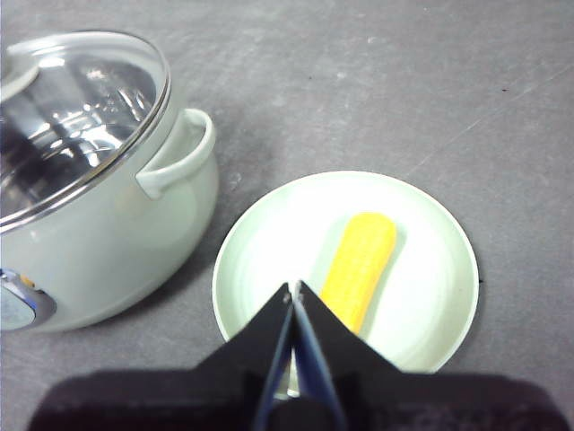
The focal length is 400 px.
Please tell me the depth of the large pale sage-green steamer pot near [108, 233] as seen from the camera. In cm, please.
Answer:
26.7 centimetres
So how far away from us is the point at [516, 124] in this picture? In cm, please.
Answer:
40.8 centimetres
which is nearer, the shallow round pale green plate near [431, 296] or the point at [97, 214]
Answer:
The point at [97, 214]
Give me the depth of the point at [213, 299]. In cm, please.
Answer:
30.9 centimetres
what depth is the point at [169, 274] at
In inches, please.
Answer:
13.0 inches
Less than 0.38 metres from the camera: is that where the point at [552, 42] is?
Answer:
Nope
